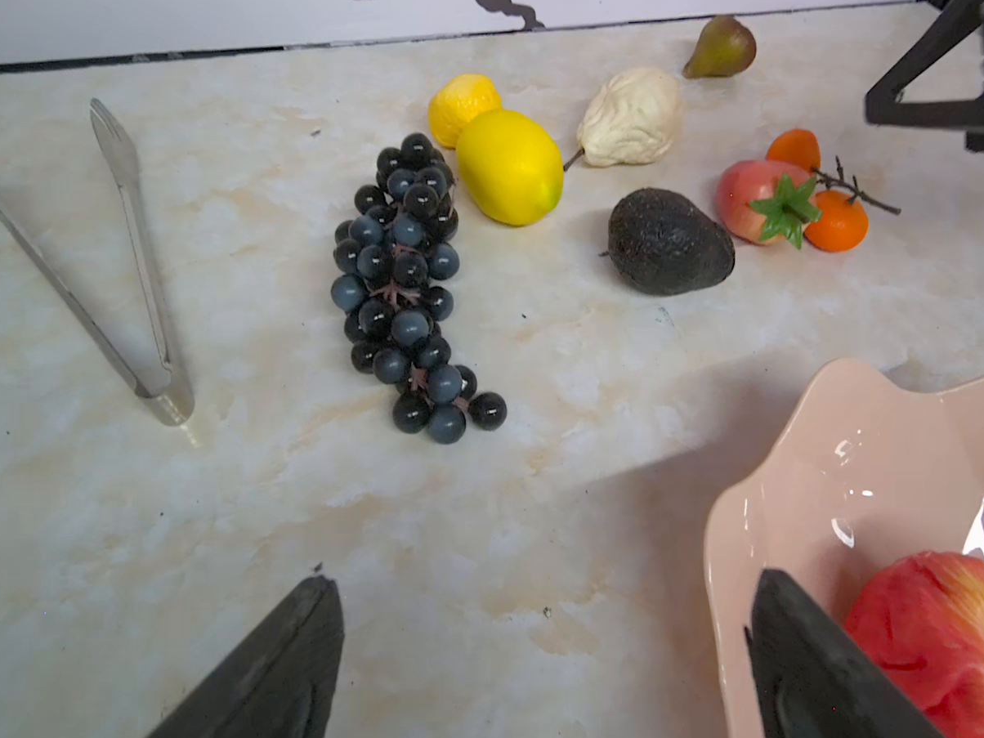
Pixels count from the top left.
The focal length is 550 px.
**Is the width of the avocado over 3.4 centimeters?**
Yes

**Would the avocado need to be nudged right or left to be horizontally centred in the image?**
Left

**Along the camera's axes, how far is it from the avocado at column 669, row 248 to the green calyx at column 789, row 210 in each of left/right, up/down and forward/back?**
Right 8.7 centimeters; up 2.6 centimeters; forward 4.4 centimeters

